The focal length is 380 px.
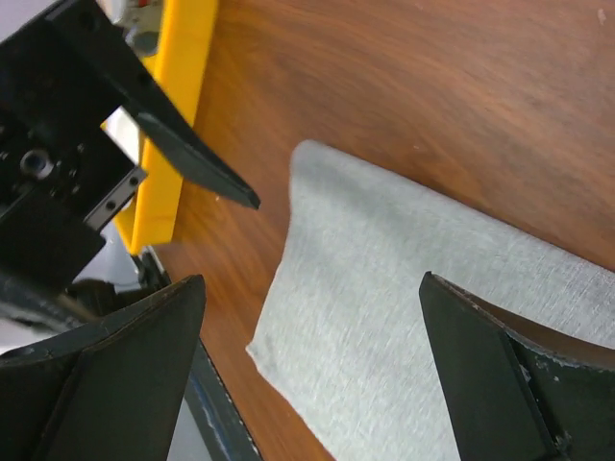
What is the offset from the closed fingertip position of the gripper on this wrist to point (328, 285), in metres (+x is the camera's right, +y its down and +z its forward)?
(0.013, 0.025, 0.179)

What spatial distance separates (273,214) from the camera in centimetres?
38.8

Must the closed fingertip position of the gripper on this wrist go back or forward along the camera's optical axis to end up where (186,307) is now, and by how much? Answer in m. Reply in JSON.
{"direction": "back", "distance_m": 0.021}

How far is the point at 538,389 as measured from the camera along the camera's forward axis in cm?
7.1

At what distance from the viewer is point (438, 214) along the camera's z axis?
9.80 inches

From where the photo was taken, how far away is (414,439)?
0.271m

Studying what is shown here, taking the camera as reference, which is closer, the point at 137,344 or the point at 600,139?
the point at 137,344

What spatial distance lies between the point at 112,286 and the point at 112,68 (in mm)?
457

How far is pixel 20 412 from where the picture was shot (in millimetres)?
57

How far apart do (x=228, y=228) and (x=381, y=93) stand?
0.255 metres

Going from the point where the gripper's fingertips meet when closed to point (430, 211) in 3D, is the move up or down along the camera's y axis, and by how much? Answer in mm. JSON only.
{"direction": "up", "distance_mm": 34}

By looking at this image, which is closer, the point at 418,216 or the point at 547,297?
the point at 547,297

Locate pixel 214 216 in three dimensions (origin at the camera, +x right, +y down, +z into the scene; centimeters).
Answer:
(-12.8, -2.5, 48.3)

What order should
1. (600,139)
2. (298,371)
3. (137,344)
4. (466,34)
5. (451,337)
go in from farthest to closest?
(298,371)
(466,34)
(600,139)
(451,337)
(137,344)

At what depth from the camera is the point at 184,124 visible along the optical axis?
0.190 m

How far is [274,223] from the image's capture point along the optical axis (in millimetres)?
388

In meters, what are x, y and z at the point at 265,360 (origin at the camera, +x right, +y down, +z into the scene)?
(-0.053, 0.134, 0.406)

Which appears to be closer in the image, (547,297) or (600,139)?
(600,139)

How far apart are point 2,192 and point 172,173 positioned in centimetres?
35.2

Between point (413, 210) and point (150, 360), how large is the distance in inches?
8.00

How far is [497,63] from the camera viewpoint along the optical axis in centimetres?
21.8

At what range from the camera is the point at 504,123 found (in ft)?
0.713

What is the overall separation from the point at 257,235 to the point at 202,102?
207 millimetres

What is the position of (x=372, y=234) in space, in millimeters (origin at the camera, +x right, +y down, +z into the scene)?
(44, -1, 291)

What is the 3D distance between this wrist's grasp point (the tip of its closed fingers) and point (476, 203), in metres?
0.137

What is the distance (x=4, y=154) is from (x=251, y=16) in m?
0.303

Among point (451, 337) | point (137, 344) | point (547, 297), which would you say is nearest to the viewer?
point (137, 344)
